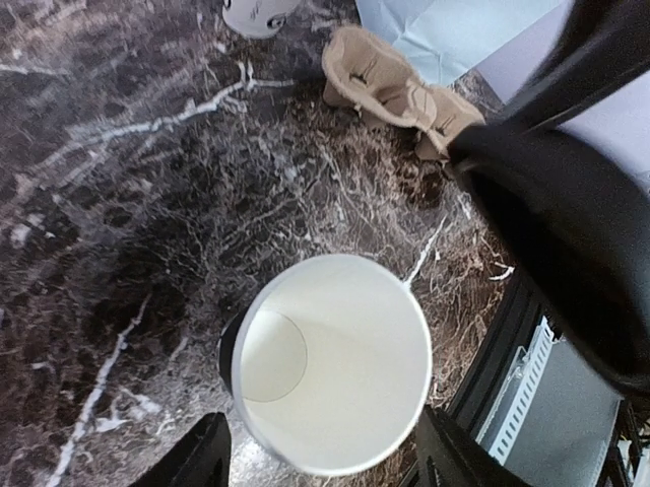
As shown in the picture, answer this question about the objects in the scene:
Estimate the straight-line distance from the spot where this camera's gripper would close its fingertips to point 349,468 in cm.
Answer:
4.1

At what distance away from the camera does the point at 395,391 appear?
152mm

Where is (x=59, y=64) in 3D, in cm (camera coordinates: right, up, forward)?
(-20.4, 14.3, 19.8)

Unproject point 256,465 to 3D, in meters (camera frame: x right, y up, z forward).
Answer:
(-0.040, -0.146, 0.197)

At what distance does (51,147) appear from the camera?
186 millimetres

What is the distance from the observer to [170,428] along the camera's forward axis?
0.181m

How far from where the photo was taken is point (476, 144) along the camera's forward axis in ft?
0.202

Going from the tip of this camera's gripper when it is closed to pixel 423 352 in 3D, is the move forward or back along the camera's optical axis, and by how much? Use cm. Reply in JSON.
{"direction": "forward", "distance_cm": 5.4}

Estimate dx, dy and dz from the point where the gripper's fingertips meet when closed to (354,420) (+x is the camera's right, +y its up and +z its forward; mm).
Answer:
(17, -32, 64)

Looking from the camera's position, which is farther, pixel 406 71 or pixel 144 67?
pixel 406 71

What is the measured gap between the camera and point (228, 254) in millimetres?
228

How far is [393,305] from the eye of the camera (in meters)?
0.154

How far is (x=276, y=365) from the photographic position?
0.222 metres

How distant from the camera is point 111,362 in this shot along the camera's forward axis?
0.176m

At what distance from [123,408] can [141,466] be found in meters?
0.039

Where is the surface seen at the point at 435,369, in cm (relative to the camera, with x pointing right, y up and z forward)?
(10.5, -11.0, 28.2)

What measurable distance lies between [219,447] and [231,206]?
0.186m

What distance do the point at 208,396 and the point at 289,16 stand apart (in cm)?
36.2

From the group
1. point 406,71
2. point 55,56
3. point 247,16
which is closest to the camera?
point 55,56

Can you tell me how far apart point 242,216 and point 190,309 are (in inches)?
2.92

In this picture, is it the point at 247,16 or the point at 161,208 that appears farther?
the point at 247,16

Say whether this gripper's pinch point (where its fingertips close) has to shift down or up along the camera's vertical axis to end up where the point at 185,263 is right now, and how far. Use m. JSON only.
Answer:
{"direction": "up", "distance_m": 0.042}

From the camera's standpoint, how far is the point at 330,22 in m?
0.344

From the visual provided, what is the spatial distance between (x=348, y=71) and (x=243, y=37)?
0.108 metres

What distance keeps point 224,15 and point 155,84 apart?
109mm

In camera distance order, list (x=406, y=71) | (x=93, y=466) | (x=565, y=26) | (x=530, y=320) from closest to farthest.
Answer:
(x=565, y=26), (x=93, y=466), (x=406, y=71), (x=530, y=320)

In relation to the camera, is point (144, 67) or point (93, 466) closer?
point (93, 466)
